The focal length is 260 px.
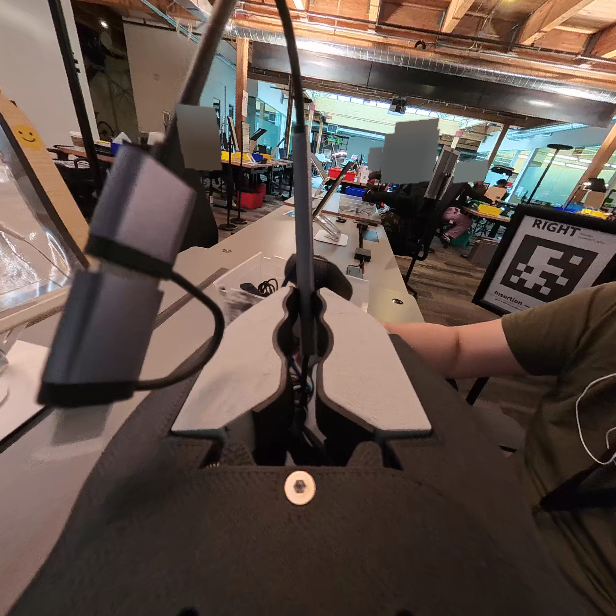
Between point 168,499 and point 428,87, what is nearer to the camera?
point 168,499

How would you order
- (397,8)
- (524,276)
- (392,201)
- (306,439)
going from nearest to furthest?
1. (306,439)
2. (524,276)
3. (392,201)
4. (397,8)

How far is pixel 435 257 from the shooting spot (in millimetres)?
3942

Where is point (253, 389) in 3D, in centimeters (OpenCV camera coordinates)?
(-1.6, 2.3, 7.4)

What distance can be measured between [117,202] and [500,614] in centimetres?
9.6

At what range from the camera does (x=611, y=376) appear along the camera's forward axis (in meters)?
0.325

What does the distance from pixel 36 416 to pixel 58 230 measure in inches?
9.09

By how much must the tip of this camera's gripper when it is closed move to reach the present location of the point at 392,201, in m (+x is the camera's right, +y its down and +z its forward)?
(0.668, -0.830, 1.888)

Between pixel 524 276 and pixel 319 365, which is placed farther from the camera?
pixel 524 276

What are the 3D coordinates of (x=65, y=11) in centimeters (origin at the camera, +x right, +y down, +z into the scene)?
(-346.4, -422.9, 368.9)

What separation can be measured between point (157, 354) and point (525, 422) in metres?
1.874

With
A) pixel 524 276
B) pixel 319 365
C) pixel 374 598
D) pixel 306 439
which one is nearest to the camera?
pixel 374 598

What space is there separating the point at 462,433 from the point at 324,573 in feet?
0.141

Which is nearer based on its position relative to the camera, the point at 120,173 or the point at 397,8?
the point at 120,173

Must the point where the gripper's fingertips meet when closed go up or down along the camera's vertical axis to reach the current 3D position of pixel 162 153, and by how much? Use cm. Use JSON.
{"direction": "up", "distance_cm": 2.8}

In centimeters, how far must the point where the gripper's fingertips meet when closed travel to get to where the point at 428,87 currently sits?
683.2

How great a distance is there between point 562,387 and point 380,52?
20.352ft

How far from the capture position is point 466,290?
2.966 m

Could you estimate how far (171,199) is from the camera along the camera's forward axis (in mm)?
62

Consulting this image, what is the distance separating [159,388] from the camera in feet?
0.240

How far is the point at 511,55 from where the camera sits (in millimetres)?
4095

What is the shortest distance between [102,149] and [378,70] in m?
5.381

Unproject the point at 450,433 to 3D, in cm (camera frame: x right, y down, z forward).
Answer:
(3.5, 3.1, 6.3)

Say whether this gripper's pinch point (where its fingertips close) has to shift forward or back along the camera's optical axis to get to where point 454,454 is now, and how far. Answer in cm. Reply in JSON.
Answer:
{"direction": "back", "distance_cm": 8.5}

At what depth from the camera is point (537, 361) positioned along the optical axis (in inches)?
15.70

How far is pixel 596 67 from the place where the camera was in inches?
157.94

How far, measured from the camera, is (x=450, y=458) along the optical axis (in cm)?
5.8
